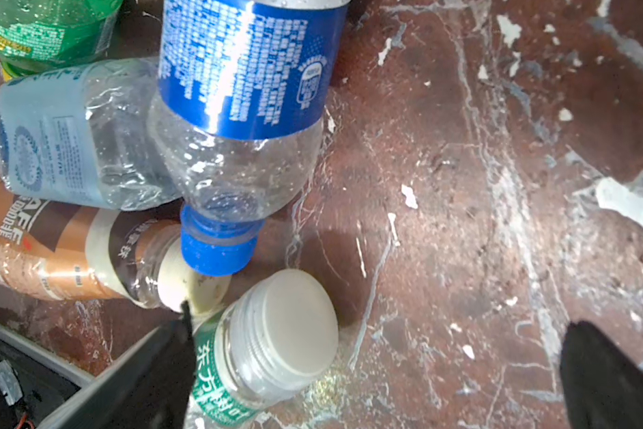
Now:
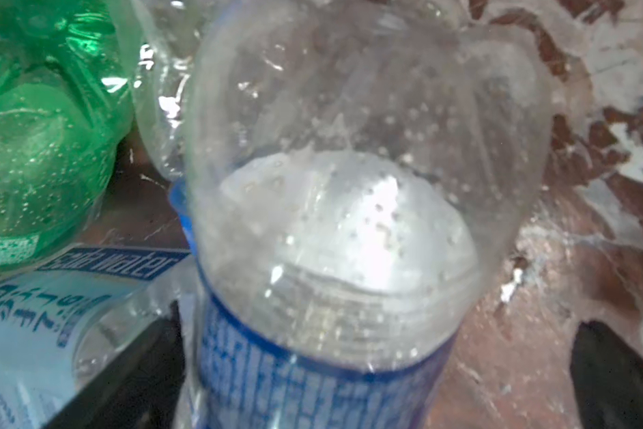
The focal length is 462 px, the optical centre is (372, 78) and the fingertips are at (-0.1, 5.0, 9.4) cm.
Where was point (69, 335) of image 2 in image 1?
[82, 72]
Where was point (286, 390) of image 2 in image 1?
[209, 19]
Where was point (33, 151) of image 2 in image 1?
out of view
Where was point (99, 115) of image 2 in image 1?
out of view
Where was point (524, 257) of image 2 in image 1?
[392, 28]
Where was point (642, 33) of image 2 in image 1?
out of view
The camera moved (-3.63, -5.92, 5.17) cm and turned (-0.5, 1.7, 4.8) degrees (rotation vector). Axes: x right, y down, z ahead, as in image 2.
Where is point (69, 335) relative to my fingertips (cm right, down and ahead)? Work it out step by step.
Same point in image 1: (82, 72)
Lens distortion: small
With the camera's turn undone = (82, 72) rotated by (0.5, -1.7, -4.8) degrees = (63, 93)
Disparity in y = 93 - 335 = -242 px
Pixels from centre = 93 - 78 = 15 px
Depth = (focal length * move down - pixels from centre * move ahead) / disparity = (462 * (-5.92) - 15 * 5.17) / (-242) = (-2735.04 - 77.55) / (-242) = -2812.59 / (-242) = 11.6 cm
Right of the camera ~ -7.6 cm
Down from the camera ~ 6.0 cm
From the fingertips = (right, down, depth) - fingertips = (-7.6, 6.0, 11.6) - (-0.1, 5.0, 9.4) = (-7.5, 1.0, 2.2) cm
Between the fingers? no
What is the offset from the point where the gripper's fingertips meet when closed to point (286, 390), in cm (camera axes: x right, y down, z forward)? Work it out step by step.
Same point in image 1: (209, 19)
Lens distortion: small
With the camera's turn undone = (209, 19) rotated by (0.5, -1.7, -4.8) degrees = (189, 29)
Disparity in y = 29 - 390 = -361 px
Pixels from centre = 29 - 78 = -49 px
Depth = (focal length * move down - pixels from centre * move ahead) / disparity = (462 * (-5.92) - (-49) * 5.17) / (-361) = (-2735.04 - (-253.33)) / (-361) = -2481.71 / (-361) = 6.9 cm
Right of the camera ~ -1.3 cm
Down from the camera ~ 4.4 cm
From the fingertips = (right, down, depth) - fingertips = (-1.3, 4.4, 6.9) - (-0.1, 5.0, 9.4) = (-1.2, -0.6, -2.5) cm
Between the fingers? maybe
